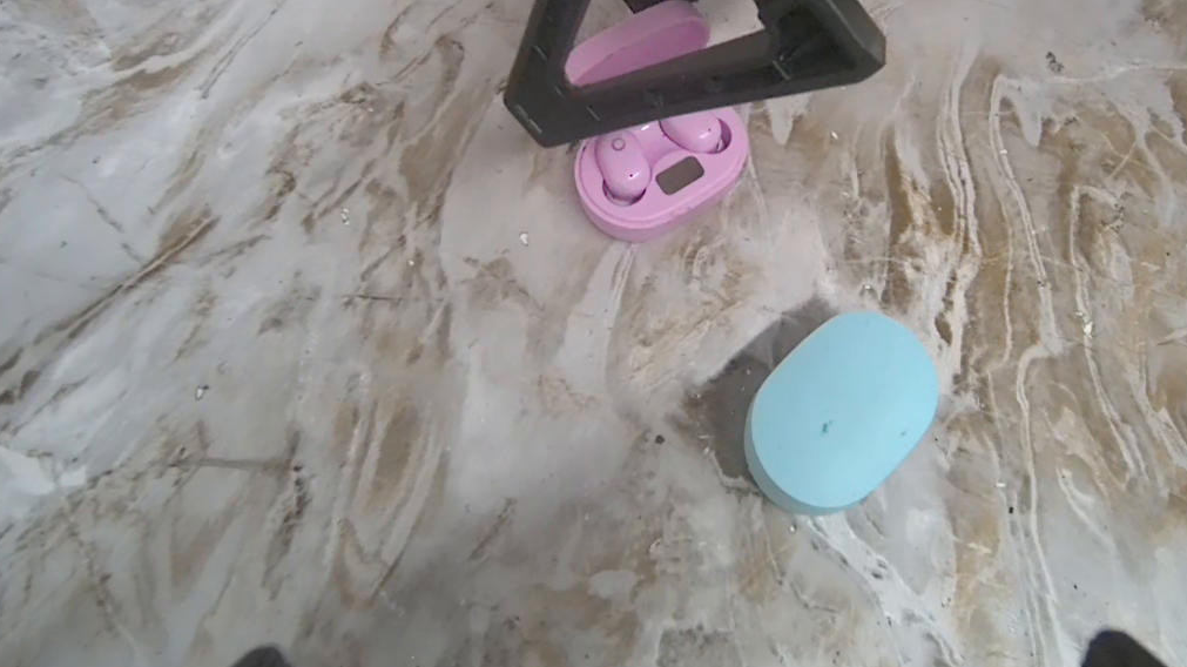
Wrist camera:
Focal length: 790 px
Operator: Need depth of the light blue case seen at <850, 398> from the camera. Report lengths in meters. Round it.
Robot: 0.22 m
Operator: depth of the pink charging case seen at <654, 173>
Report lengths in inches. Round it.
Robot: 10 in
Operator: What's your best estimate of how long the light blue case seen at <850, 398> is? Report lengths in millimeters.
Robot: 61 mm
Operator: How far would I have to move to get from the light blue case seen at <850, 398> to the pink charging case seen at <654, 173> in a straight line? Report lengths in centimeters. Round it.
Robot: 9 cm
